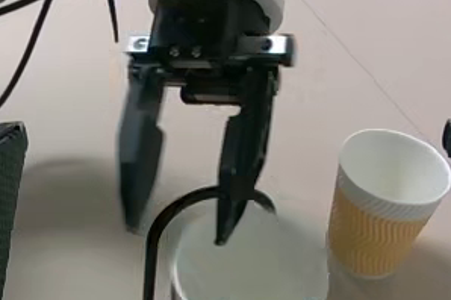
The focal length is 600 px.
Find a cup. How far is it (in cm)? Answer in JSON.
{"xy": [395, 178], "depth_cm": 39.9}
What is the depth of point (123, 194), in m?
0.271
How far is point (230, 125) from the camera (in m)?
0.277
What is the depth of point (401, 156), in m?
0.404
